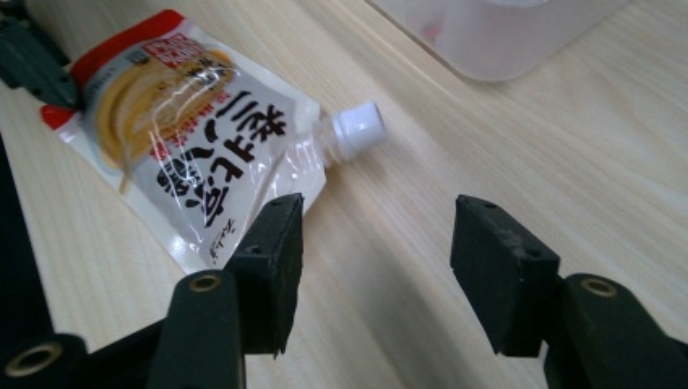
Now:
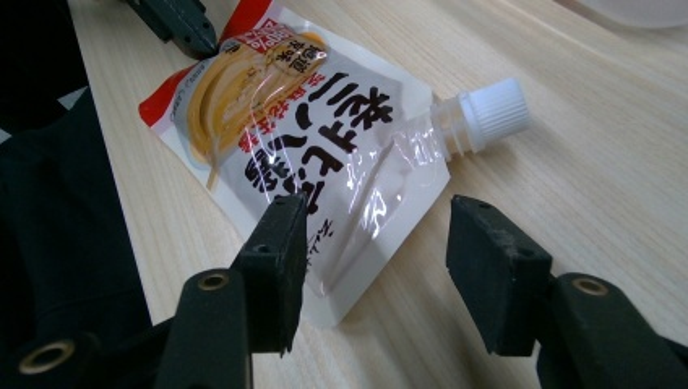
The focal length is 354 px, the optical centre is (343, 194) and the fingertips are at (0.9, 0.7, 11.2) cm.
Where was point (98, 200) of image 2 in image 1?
out of view
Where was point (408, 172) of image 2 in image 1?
[295, 178]
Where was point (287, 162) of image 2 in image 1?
[198, 171]
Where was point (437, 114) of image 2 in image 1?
[318, 128]
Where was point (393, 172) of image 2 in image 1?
[284, 178]
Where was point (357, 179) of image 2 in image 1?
[255, 184]
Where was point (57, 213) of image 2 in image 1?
out of view
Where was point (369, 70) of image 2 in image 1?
[269, 89]
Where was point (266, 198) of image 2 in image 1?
[177, 202]
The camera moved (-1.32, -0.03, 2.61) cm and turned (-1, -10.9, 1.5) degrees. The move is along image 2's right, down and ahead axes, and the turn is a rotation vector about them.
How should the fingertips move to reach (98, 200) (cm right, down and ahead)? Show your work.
Match in image 1: out of view, so can't triangulate
Depth ≈ 25.9 cm
Right of the camera ≈ -18.1 cm
Down from the camera ≈ 0.4 cm
From the fingertips = (right, down, depth) - fingertips = (-18.1, 0.4, 25.9) - (0.9, 0.7, 11.2) = (-19.0, -0.3, 14.7) cm
Is that point where the fingertips would close? no
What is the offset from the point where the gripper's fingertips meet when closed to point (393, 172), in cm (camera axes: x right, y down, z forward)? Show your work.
Match in image 1: (284, 178)
Lens distortion: small
Corrected for the turn = (284, 178) rotated by (1, 10.9, -1.5) degrees = (351, 173)
Shift in x = 351 - 393 = -42 px
Pixels from centre = 351 - 343 = 8 px
Depth = (focal length × move right - pixels from centre × move ahead) / shift = (354 × (-1.32) - 8 × 2.61) / (-42) = (-467.28 - 20.88) / (-42) = -488.16 / (-42) = 11.6 cm
Right of the camera = (x - centre x) × depth / focal length = (393 - 343) × 11.6 / 354 = 1.6 cm
Down from the camera = (y - centre y) × depth / focal length = (172 - 194) × 11.6 / 354 = -0.7 cm
From the fingertips = (right, down, depth) - fingertips = (1.6, -0.7, 11.6) - (0.9, 0.7, 11.2) = (0.7, -1.4, 0.4) cm
Is that point where the fingertips would close? maybe
